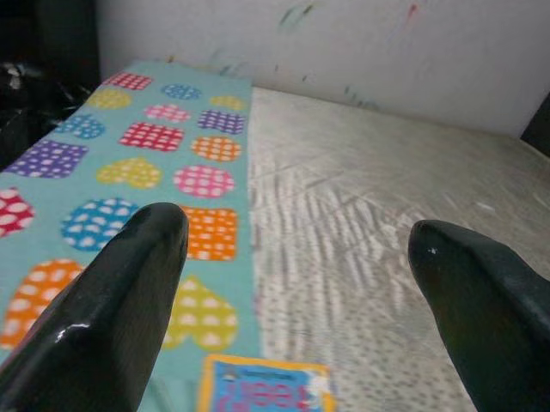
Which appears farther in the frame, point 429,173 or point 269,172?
point 429,173

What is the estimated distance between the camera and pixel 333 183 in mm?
859

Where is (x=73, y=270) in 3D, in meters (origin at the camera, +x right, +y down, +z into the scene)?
(-0.283, 0.089, 0.484)

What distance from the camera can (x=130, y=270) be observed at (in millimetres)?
67

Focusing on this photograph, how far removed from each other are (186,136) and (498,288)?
2.894ft

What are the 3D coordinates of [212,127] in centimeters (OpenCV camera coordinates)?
(-17.9, -21.4, 95.4)

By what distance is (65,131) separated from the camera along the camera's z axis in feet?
2.537

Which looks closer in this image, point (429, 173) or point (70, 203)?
point (70, 203)

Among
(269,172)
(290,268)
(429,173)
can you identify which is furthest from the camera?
(429,173)

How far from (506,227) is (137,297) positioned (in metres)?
1.004

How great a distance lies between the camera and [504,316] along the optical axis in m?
0.063

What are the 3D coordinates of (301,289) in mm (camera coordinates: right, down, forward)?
(36, 132, 555)

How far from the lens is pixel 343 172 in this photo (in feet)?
3.032

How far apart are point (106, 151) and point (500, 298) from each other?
0.805 metres

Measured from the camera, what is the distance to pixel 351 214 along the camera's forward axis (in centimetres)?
76.4

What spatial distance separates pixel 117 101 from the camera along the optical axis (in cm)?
94.7

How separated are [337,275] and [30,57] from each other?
99.6 centimetres

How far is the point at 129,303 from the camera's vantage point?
64 millimetres

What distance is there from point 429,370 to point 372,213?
0.369 metres

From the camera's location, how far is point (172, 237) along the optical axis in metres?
0.086

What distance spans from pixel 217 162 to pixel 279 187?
156 mm

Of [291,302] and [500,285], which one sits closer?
[500,285]

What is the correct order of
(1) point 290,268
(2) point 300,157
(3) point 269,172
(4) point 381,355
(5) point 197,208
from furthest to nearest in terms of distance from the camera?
(2) point 300,157
(3) point 269,172
(5) point 197,208
(1) point 290,268
(4) point 381,355
